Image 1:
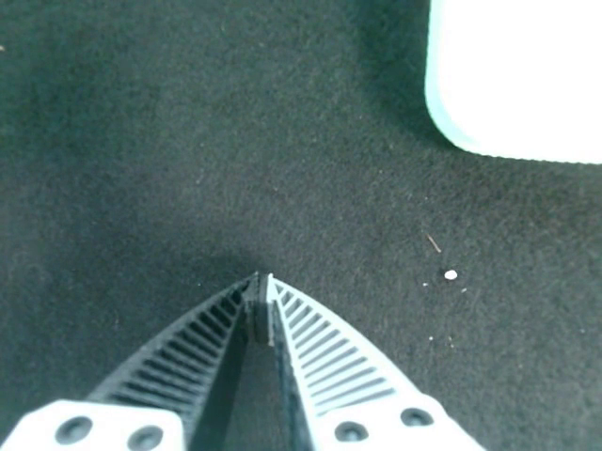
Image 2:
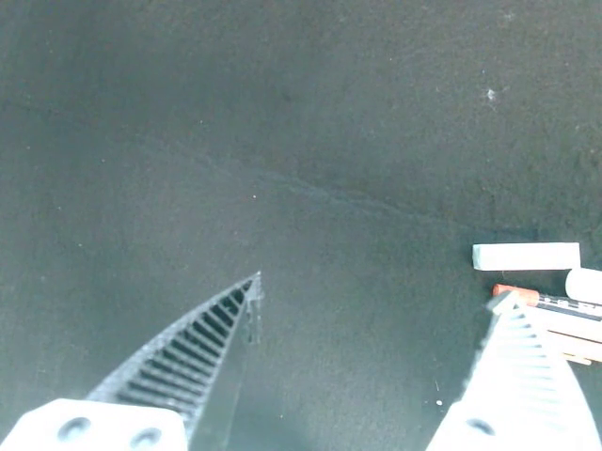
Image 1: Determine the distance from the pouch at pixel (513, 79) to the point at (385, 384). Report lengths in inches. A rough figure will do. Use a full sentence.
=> distance from the pouch at pixel (513, 79) to the point at (385, 384) is roughly 4 inches
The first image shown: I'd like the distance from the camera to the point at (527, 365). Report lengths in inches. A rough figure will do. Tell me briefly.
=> The depth at the point at (527, 365) is 5 inches.
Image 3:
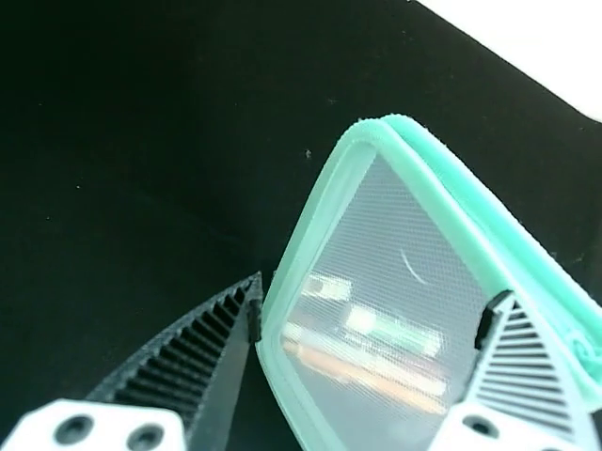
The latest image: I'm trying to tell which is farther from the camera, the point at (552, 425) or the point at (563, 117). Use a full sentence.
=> From the camera's viewpoint, the farther of the point at (552, 425) and the point at (563, 117) is the point at (563, 117).
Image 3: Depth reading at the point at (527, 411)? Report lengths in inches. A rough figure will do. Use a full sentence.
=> Seen from the camera, the point at (527, 411) lies at a depth of 3 inches.
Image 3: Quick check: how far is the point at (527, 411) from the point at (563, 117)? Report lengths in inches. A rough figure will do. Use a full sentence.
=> The 3D distance between the point at (527, 411) and the point at (563, 117) comes to 18 inches.
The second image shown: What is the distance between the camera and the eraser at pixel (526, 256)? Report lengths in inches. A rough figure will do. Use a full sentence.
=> In camera coordinates, the eraser at pixel (526, 256) has a depth of 10 inches.
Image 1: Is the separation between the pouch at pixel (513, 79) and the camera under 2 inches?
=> No
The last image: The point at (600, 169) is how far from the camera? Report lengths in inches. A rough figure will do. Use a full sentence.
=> The distance between the lens and the point at (600, 169) is 17 inches.
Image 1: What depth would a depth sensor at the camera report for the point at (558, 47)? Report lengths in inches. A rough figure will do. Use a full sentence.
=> The camera's distance to the point at (558, 47) comes out to 5 inches.
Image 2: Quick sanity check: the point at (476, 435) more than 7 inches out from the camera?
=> No
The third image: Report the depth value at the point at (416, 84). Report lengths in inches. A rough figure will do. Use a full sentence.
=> The camera sees the point at (416, 84) at a depth of 16 inches.
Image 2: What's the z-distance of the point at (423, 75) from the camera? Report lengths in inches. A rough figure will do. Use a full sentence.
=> From where the picture was taken, the point at (423, 75) is about 11 inches away.
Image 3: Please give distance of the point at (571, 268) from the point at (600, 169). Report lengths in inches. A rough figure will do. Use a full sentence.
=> The distance of the point at (571, 268) from the point at (600, 169) is about 5 inches.
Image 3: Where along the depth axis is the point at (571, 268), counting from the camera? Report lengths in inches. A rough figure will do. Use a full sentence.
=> From where the picture was taken, the point at (571, 268) is about 15 inches away.
